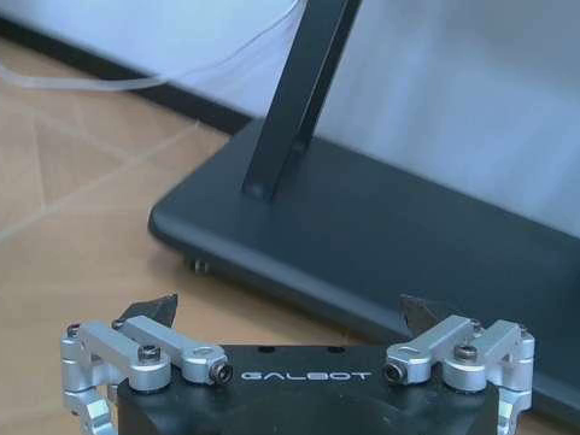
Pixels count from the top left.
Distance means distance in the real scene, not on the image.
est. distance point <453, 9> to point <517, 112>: 19.9 cm
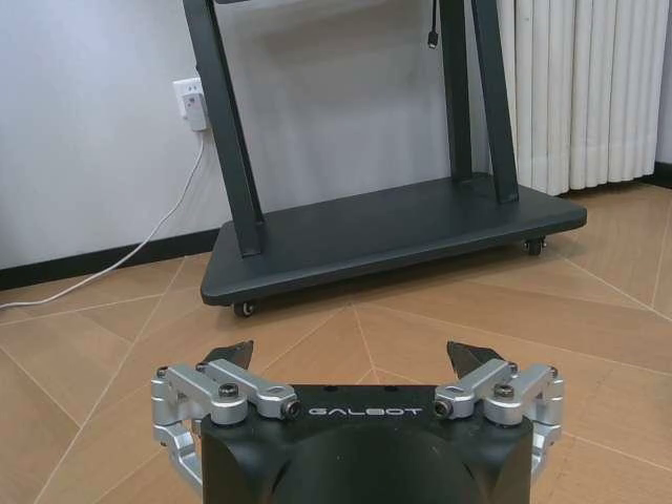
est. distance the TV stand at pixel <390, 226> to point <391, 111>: 39.3 cm
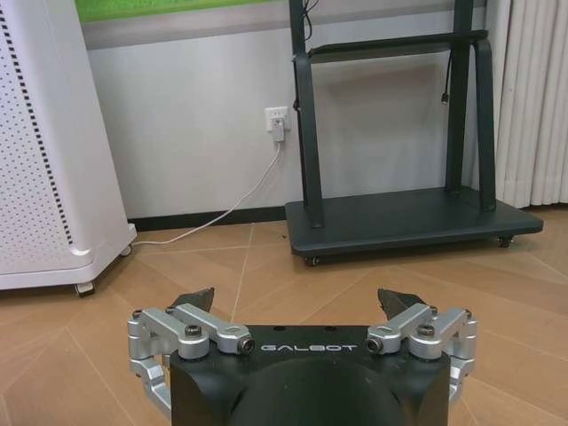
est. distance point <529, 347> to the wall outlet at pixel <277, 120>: 97.3 cm
